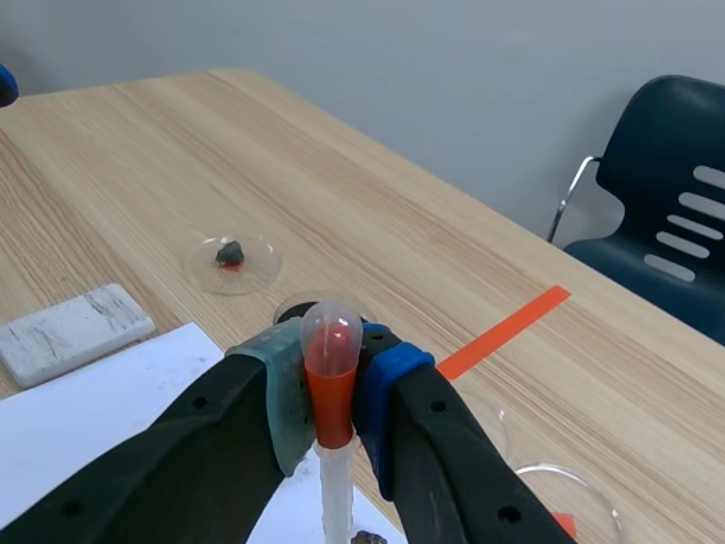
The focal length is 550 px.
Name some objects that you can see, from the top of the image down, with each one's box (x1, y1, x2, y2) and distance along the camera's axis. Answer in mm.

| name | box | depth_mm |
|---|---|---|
| clear petri dish | [184, 232, 282, 295] | 521 |
| dark brown rock | [216, 241, 245, 267] | 509 |
| red tape strip | [437, 285, 571, 381] | 481 |
| clear petri dish | [273, 289, 377, 324] | 490 |
| clear petri dish | [458, 391, 511, 461] | 427 |

